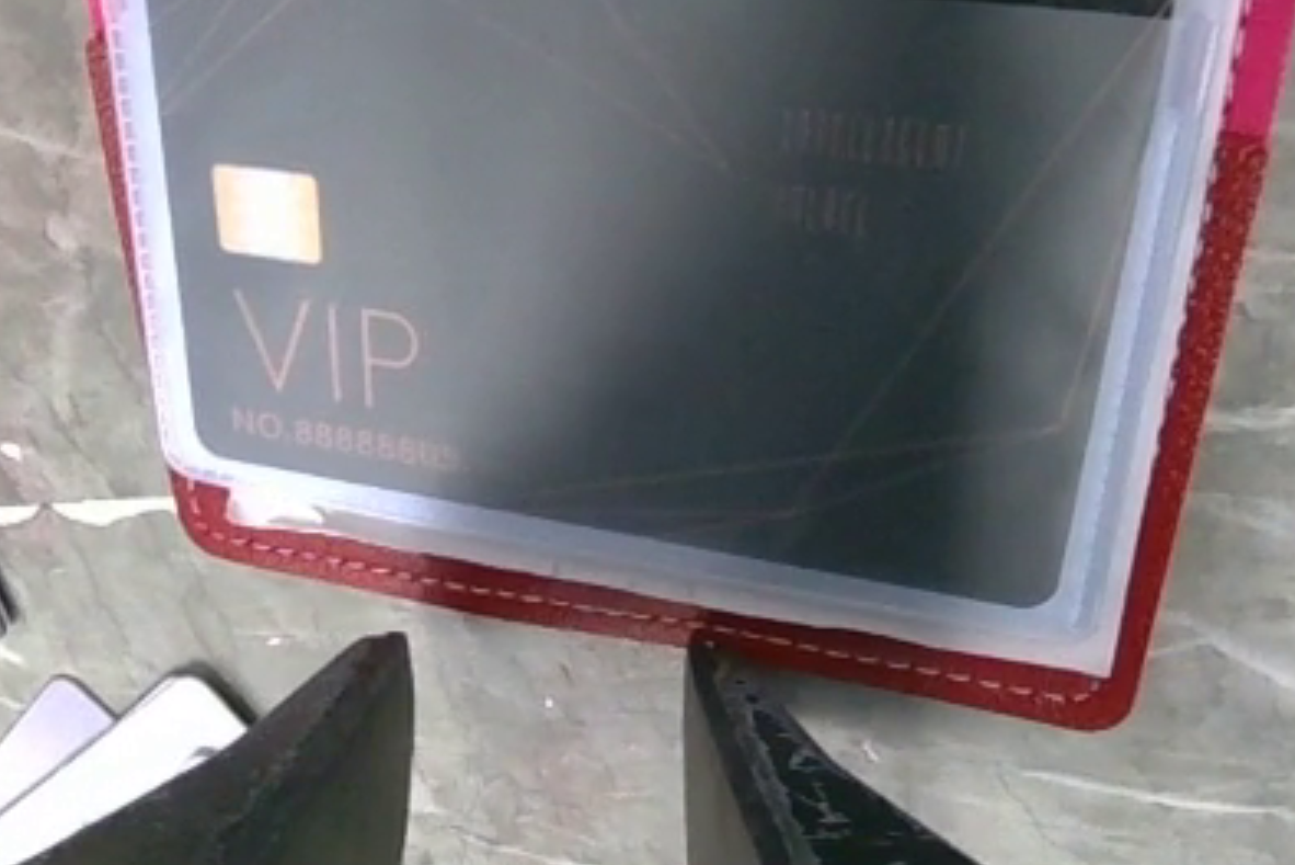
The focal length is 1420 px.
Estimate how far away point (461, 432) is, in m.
0.135
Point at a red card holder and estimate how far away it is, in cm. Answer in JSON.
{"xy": [1066, 698], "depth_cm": 13.6}
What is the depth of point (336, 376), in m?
0.137
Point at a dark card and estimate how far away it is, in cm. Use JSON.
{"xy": [652, 198], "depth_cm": 11.8}
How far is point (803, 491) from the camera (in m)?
0.126
